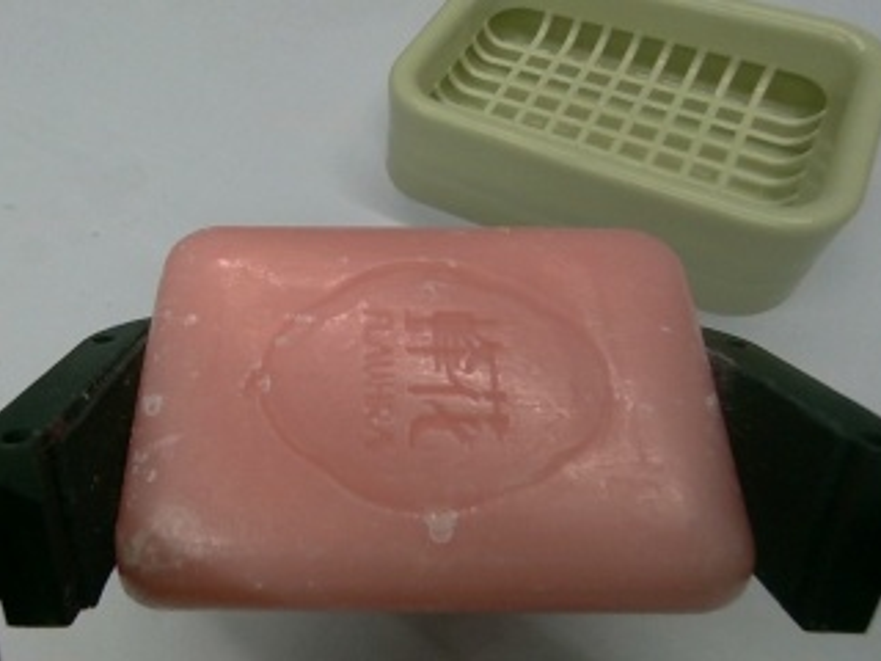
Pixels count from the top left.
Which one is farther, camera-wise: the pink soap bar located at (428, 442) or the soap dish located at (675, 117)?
The soap dish, by depth.
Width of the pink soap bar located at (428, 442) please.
Looks like 48 millimeters.
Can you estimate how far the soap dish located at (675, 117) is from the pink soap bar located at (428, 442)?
Best guess: 155 millimeters.
